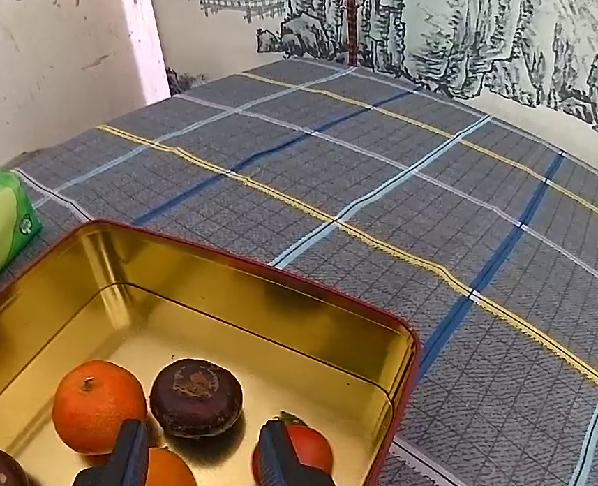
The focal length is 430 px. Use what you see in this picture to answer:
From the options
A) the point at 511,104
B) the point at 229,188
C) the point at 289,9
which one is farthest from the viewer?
the point at 289,9

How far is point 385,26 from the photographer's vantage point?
0.62m

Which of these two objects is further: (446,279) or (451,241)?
(451,241)

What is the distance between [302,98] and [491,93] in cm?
30.5

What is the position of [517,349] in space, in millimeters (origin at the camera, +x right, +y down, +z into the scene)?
(125, 52, 214)

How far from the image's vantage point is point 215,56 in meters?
0.84

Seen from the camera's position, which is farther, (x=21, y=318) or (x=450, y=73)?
(x=450, y=73)

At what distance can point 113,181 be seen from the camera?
33.4cm

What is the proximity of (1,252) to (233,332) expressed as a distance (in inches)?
6.79

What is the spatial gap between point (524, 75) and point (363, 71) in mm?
240

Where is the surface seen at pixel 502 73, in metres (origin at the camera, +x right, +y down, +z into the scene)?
(0.307, -0.254, 0.547)

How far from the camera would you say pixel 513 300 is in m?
0.24

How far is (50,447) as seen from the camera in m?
0.15

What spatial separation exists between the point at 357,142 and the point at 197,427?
1.018 ft

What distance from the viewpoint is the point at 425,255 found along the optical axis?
0.887ft

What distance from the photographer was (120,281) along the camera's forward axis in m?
0.23

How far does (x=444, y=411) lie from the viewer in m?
0.18

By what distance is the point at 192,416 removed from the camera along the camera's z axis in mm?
152

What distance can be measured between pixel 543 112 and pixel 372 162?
36.9 centimetres

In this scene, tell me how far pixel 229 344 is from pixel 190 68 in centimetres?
85.4

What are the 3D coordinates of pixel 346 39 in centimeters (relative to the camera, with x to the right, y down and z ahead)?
(9.5, -34.3, 66.7)

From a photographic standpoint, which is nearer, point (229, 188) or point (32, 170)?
point (229, 188)

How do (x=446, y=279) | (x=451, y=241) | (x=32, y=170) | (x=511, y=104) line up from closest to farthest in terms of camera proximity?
(x=446, y=279)
(x=451, y=241)
(x=32, y=170)
(x=511, y=104)
